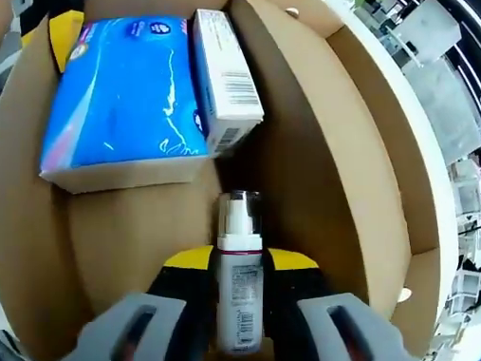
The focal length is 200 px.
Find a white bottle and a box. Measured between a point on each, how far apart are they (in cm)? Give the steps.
White bottle: at (239, 240), depth: about 11.0 cm
Box: at (232, 111), depth: about 10.3 cm
Gap in the image plane: about 7.3 cm
Depth gap = 11.0 - 10.3 = 0.7 cm
Distance = sqrt(gap in the image plane^2 + depth gap^2) = sqrt(7.3^2 + 0.7^2) = 7.3 cm
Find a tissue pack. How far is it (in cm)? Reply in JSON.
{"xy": [123, 119], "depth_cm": 8.9}
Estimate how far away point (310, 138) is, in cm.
9.2
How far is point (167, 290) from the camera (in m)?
0.062
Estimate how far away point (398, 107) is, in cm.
15.6
